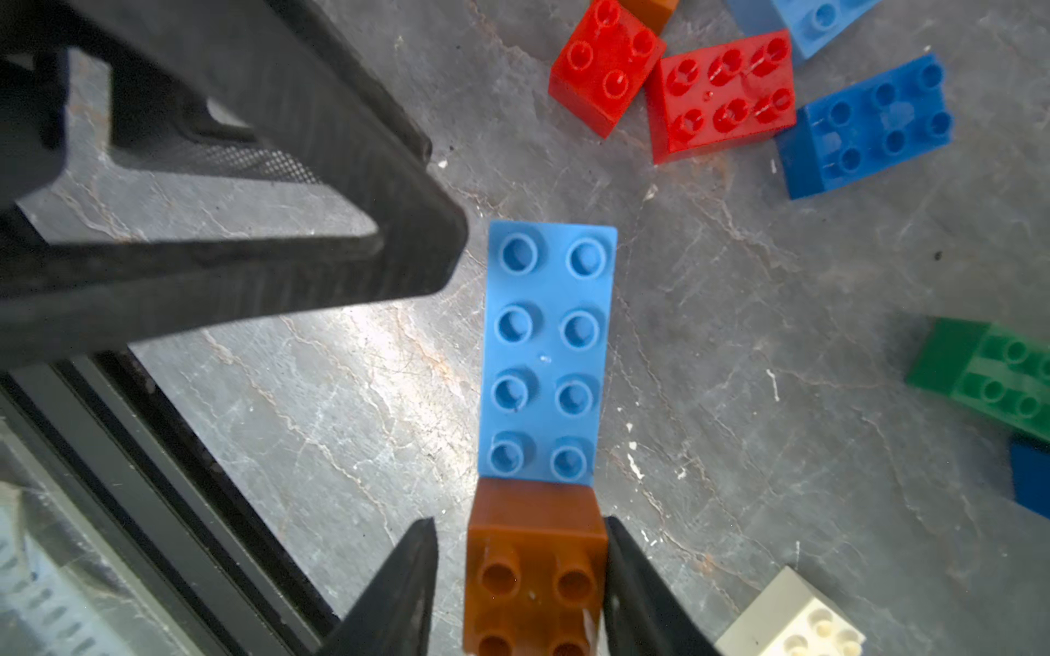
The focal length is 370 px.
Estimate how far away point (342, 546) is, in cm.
19.0
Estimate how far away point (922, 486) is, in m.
0.177
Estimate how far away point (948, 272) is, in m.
0.163
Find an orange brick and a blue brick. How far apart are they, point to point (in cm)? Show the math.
Orange brick: at (537, 540), depth ≈ 7.9 cm
Blue brick: at (548, 283), depth ≈ 8.9 cm
Gap across the image ≈ 5.3 cm
Depth gap = 8.9 − 7.9 = 1.0 cm
Distance = √(gap across the image² + depth gap²) = √(5.3² + 1.0²) = 5.4 cm
